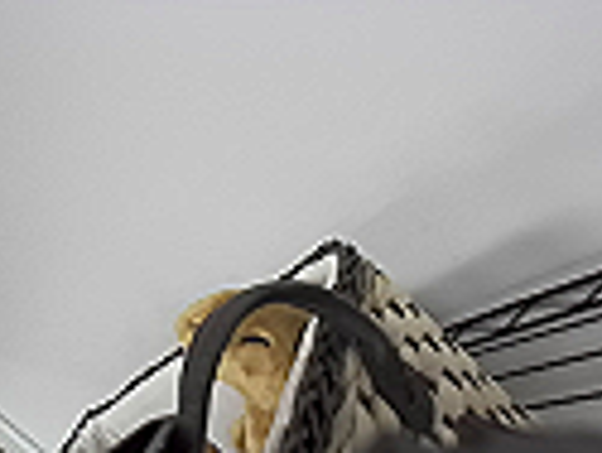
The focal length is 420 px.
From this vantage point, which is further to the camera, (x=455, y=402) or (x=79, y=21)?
(x=79, y=21)

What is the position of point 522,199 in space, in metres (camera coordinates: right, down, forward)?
(0.169, -0.020, 0.344)

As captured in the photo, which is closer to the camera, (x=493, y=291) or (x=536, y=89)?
(x=536, y=89)

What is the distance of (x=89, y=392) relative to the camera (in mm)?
894

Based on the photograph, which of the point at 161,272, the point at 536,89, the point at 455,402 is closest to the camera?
the point at 455,402

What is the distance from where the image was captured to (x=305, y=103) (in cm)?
35.4

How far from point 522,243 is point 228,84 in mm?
281

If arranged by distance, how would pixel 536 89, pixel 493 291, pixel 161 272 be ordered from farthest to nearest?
pixel 161 272, pixel 493 291, pixel 536 89

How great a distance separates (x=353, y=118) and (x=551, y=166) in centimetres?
14.5

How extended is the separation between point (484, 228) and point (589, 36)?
0.505 ft

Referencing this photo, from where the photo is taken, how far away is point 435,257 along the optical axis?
1.329ft

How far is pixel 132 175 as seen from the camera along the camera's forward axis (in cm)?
47.9

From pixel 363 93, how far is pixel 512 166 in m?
0.122

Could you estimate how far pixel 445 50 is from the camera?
0.297 m

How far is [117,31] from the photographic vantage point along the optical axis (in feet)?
1.226

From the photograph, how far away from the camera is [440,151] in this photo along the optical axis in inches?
13.45

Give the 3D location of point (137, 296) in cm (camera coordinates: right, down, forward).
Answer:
(-25.2, 10.8, 62.3)

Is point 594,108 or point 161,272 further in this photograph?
point 161,272

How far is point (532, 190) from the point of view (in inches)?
13.25

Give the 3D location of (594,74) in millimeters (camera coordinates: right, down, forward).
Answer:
(179, -93, 280)

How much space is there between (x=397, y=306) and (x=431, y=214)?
0.569ft

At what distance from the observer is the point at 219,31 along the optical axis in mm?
342

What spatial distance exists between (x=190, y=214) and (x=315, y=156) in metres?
0.182
